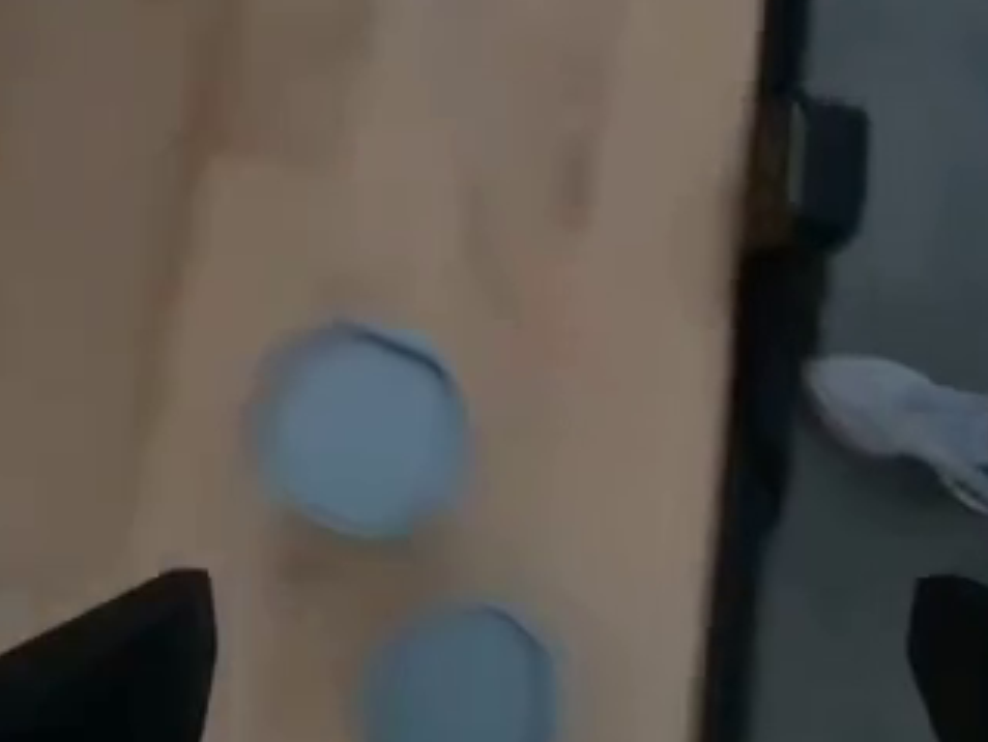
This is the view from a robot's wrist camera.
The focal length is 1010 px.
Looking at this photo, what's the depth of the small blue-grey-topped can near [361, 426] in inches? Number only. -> 12.0
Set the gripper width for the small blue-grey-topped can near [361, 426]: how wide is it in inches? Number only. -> 2.5
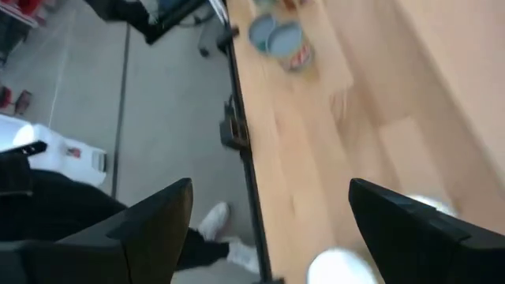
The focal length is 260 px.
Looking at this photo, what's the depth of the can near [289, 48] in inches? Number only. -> 15.8
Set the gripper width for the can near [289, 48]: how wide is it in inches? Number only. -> 2.4
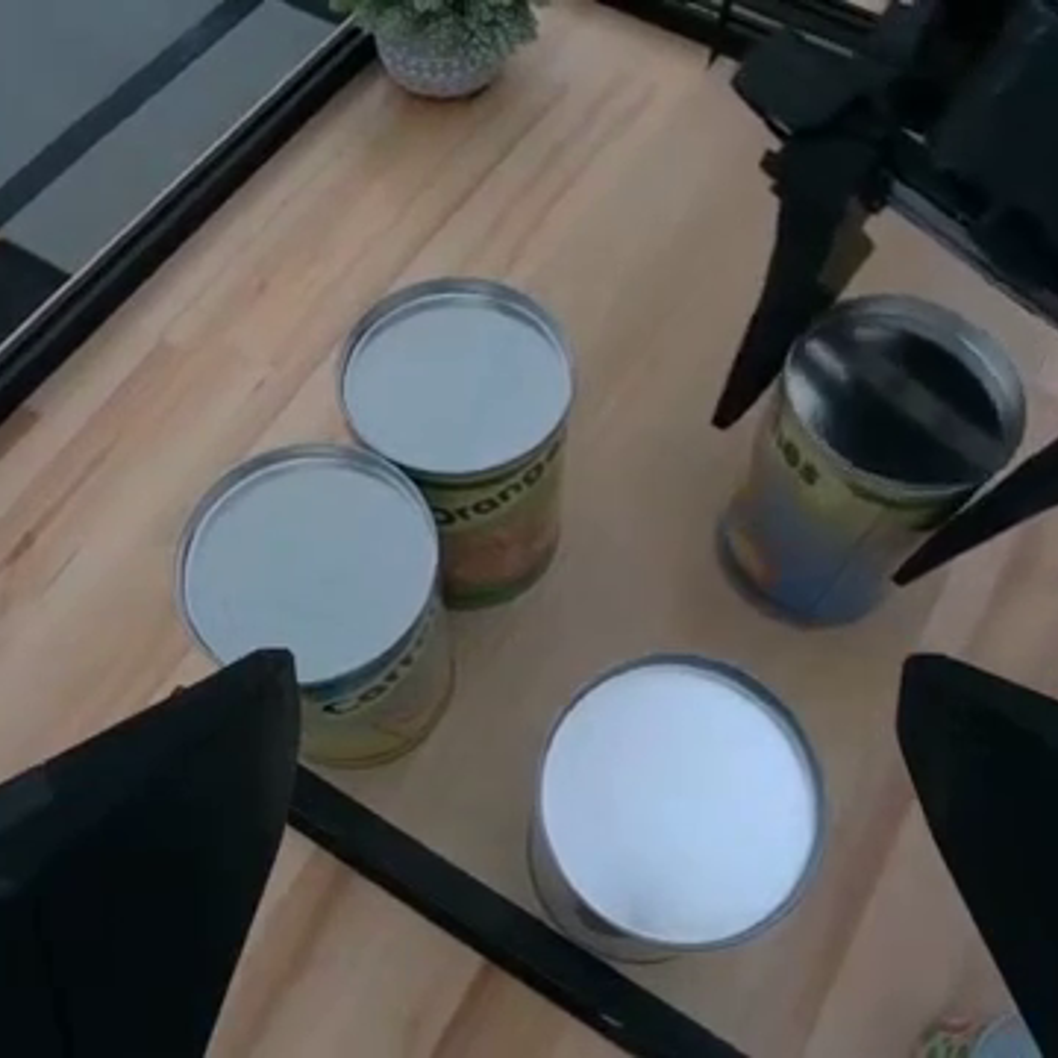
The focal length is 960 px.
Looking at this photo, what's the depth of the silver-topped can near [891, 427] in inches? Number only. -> 10.4
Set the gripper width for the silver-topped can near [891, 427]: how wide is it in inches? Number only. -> 2.4
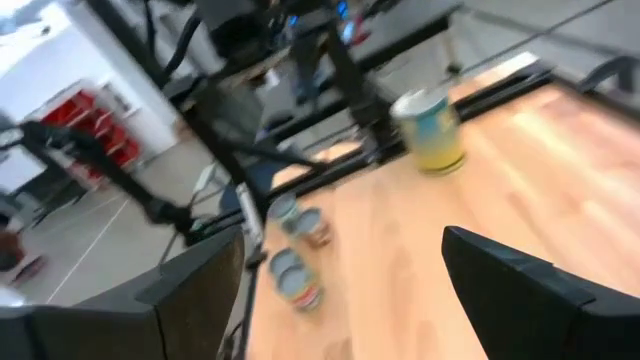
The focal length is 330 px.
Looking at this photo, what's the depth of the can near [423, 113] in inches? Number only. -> 14.6
